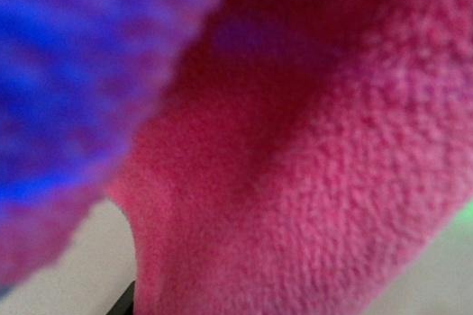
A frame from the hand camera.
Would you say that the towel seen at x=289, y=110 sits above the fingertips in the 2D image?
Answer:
yes
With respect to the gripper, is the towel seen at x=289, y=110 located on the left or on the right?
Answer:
right
